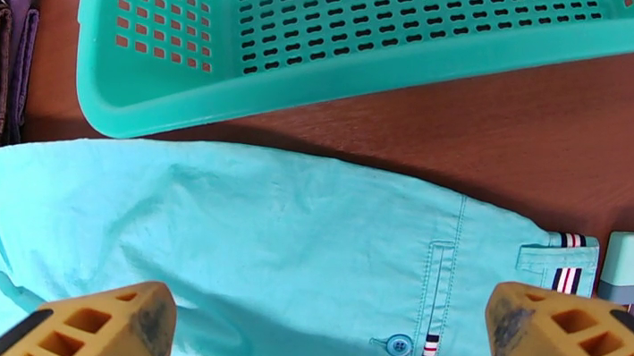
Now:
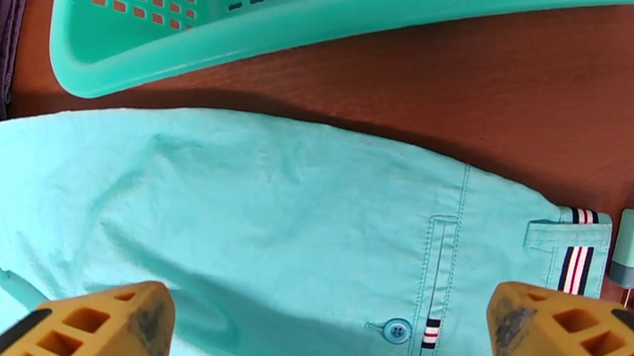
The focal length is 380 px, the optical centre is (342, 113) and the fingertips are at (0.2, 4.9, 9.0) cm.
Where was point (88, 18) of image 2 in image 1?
[111, 58]
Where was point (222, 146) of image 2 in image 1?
[237, 177]
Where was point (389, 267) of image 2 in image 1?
[392, 288]
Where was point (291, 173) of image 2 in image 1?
[302, 203]
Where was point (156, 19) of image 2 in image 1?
[174, 58]
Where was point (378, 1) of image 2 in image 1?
[385, 64]
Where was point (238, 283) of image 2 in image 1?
[252, 302]
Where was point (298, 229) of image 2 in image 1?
[308, 254]
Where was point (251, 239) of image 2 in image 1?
[265, 262]
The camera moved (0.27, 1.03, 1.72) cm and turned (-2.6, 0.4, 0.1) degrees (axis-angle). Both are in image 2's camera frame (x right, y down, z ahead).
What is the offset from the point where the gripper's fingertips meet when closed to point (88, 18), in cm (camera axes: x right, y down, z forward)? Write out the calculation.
Same point in image 1: (111, 58)
Lens distortion: too large to triangulate
Depth ~ 13.6 cm
Right of the camera ~ -11.5 cm
Down from the camera ~ -4.3 cm
From the fingertips = (right, down, depth) - fingertips = (-11.5, -4.3, 13.6) - (0.2, 4.9, 9.0) = (-11.7, -9.2, 4.6) cm
If I closed now, would that point be between the fingertips? no
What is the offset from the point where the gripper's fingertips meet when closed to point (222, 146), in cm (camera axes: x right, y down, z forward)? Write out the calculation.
Same point in image 1: (237, 177)
Lens distortion: small, but the point shifts too little to triangulate reliably
Depth ~ 20.3 cm
Right of the camera ~ -6.7 cm
Down from the camera ~ 1.8 cm
From the fingertips = (right, down, depth) - fingertips = (-6.7, 1.8, 20.3) - (0.2, 4.9, 9.0) = (-6.9, -3.1, 11.3) cm
If I closed now, would that point be between the fingertips? no
